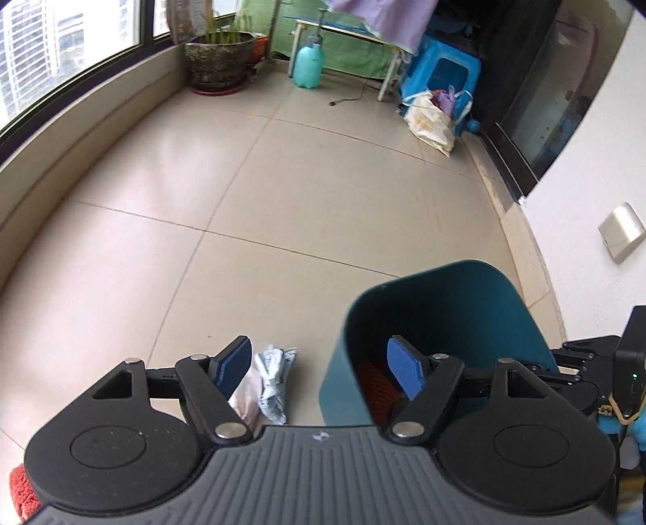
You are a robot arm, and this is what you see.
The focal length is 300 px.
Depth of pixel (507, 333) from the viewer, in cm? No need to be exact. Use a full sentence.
The distance from the camera to pixel (507, 333) is 32 cm.
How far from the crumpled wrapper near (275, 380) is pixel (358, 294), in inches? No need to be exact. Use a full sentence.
Measured in 3D, the distance from pixel (358, 294) to the crumpled wrapper near (275, 380) is 10 in.
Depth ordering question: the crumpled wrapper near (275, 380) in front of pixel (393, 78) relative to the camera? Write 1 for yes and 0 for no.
1
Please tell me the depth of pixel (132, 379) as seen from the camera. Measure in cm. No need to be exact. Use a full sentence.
The estimated depth of pixel (132, 379) from the camera is 7 cm.
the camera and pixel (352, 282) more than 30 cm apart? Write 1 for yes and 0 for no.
1
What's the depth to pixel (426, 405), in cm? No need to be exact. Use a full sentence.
Pixel (426, 405) sits 7 cm from the camera.
